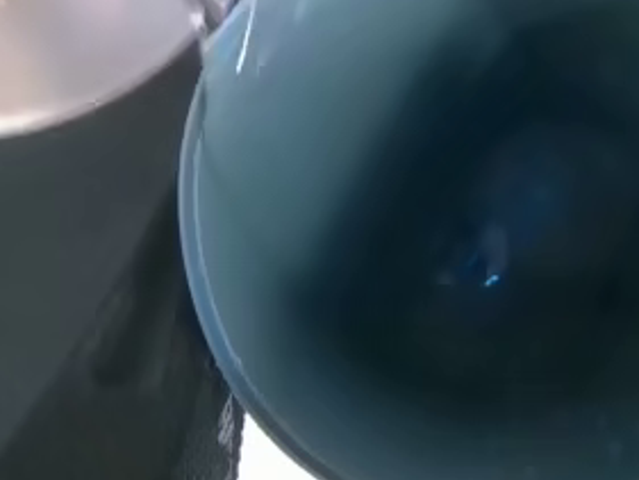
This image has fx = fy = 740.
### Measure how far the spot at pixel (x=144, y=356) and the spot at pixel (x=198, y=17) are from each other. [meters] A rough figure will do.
approximately 0.06 metres

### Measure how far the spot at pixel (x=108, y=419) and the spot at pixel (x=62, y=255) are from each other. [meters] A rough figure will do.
approximately 0.24 metres

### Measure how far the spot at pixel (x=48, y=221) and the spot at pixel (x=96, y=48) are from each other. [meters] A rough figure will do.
approximately 0.18 metres

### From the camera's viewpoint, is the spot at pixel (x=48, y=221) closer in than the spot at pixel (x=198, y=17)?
no

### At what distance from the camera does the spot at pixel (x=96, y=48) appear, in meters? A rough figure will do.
approximately 0.12 metres

